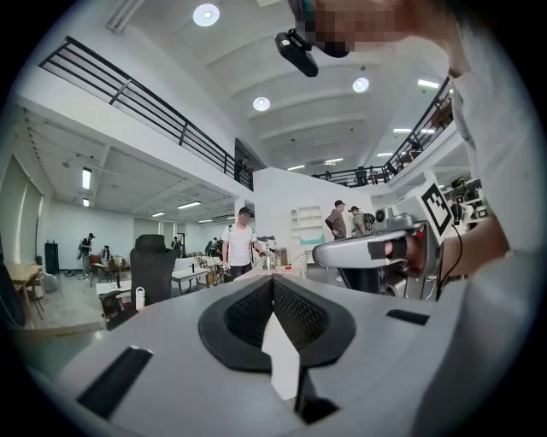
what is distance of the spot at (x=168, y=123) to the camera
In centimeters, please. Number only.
176.7
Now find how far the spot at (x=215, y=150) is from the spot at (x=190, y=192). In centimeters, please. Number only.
146.5
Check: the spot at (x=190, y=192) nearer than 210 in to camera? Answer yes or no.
yes
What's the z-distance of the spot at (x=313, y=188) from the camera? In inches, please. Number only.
153.0
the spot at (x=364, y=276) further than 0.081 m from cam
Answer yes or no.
yes
